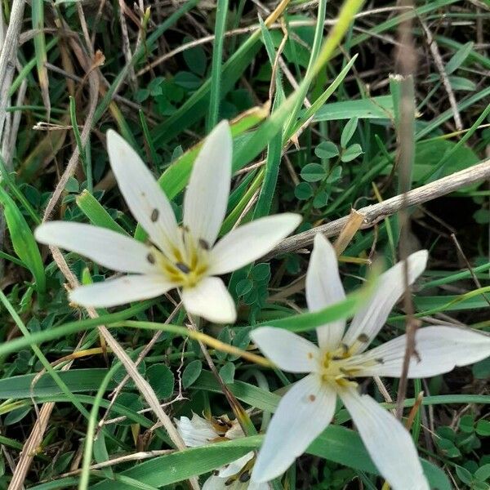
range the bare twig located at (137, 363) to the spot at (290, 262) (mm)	38
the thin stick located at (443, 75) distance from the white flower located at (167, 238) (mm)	77
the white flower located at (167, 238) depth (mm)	150
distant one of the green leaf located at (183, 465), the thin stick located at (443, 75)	thin stick
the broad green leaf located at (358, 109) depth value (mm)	183
